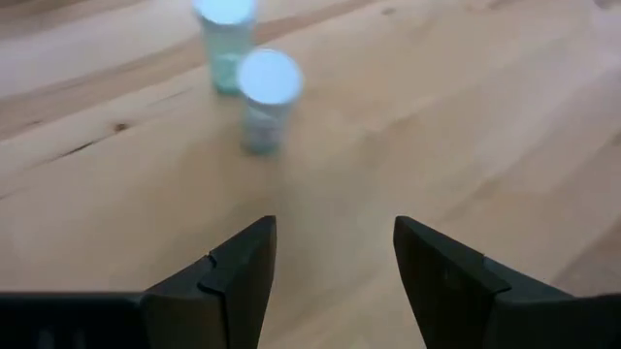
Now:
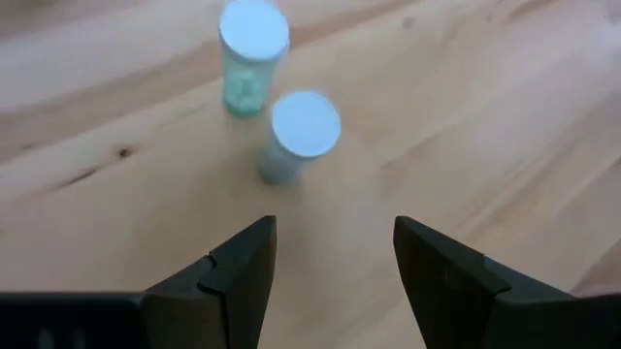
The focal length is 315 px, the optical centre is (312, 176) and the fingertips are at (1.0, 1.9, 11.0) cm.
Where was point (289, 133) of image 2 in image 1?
[255, 87]
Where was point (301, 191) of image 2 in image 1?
[284, 160]
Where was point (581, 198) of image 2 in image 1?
[576, 175]
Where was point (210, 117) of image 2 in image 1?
[199, 97]
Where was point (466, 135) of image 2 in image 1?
[451, 111]
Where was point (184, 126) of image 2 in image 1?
[175, 105]
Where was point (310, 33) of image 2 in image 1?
[292, 23]
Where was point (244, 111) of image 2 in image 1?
[230, 91]
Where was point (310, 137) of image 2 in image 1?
[272, 87]
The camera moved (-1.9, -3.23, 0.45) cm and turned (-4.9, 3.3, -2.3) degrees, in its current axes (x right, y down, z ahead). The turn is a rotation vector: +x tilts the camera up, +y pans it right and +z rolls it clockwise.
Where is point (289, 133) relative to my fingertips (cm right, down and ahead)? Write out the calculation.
In image 1: (255, 87)
Lens distortion: small
With the camera's turn undone = (255, 87) rotated by (4.9, -3.3, 2.3) degrees = (238, 53)
Shift in y = 53 - 133 = -80 px
Pixels from centre = 53 - 176 = -123 px
Depth = (focal length × move down - pixels from centre × move ahead) / shift = (315 × (-3.23) - (-123) × 0.45) / (-80) = (-1017.45 - (-55.35)) / (-80) = -962.1 / (-80) = 12.0 cm
Right of the camera = (x - centre x) × depth / focal length = (289 - 312) × 12.0 / 315 = -0.9 cm
Down from the camera = (y - centre y) × depth / focal length = (133 - 176) × 12.0 / 315 = -1.6 cm
From the fingertips = (right, down, depth) - fingertips = (-0.9, -1.6, 12.0) - (1.0, 1.9, 11.0) = (-1.9, -3.5, 1.0) cm
Between the fingers? no
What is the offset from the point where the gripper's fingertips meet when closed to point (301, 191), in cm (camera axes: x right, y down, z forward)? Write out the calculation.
In image 1: (284, 160)
Lens distortion: small
With the camera's turn undone = (284, 160) rotated by (4.9, -3.3, 2.3) degrees = (267, 131)
Shift in y = 131 - 191 = -60 px
Pixels from centre = 131 - 176 = -45 px
Depth = (focal length × move down - pixels from centre × move ahead) / shift = (315 × (-3.23) - (-45) × 0.45) / (-60) = (-1017.45 - (-20.25)) / (-60) = -997.2 / (-60) = 16.6 cm
Right of the camera = (x - centre x) × depth / focal length = (301 - 312) × 16.6 / 315 = -0.6 cm
Down from the camera = (y - centre y) × depth / focal length = (191 - 176) × 16.6 / 315 = 0.8 cm
From the fingertips = (right, down, depth) - fingertips = (-0.6, 0.8, 16.6) - (1.0, 1.9, 11.0) = (-1.6, -1.1, 5.6) cm
Between the fingers? no
